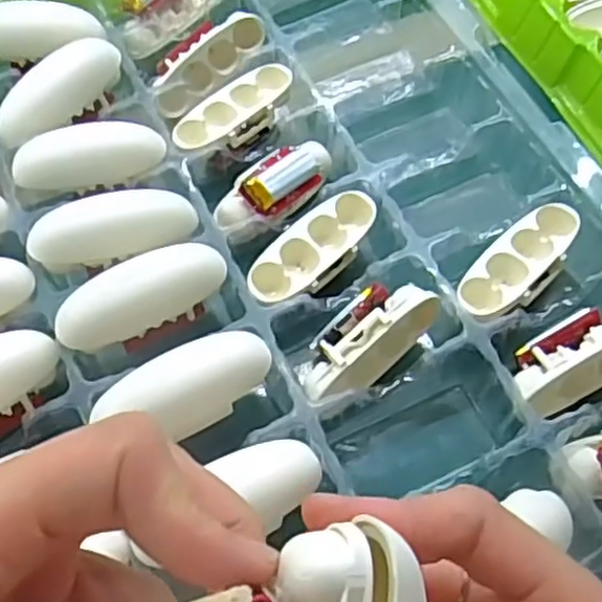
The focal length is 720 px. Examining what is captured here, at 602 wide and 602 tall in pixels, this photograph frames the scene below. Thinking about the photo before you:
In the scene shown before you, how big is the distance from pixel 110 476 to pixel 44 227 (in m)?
0.186

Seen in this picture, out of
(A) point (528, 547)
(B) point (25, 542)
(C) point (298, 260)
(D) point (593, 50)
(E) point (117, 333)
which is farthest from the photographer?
(D) point (593, 50)

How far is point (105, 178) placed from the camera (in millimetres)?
325

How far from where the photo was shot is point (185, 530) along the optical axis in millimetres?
130

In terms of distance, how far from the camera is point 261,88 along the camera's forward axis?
0.343 metres

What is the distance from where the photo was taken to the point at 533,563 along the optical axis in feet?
0.511

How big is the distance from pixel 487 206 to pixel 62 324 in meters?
0.202

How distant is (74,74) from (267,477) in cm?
21.8

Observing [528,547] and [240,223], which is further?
[240,223]

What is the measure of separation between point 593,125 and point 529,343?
13.5cm

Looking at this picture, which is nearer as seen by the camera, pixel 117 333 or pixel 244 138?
pixel 117 333

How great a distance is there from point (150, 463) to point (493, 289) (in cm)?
18.9

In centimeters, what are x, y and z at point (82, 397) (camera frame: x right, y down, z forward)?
(-8.0, 3.5, 26.6)

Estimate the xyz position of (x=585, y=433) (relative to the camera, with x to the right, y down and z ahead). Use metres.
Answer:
(0.107, 0.050, 0.269)

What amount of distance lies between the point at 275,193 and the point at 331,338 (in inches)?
2.75

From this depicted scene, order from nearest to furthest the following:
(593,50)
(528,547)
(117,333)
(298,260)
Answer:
1. (528,547)
2. (117,333)
3. (298,260)
4. (593,50)

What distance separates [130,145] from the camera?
1.052ft

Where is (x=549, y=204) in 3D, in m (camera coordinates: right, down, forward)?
(0.104, -0.040, 0.302)

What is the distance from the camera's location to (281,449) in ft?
0.810

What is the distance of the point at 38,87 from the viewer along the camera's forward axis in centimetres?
33.7

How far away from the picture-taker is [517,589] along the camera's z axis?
156mm

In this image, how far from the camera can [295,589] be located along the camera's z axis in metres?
0.133
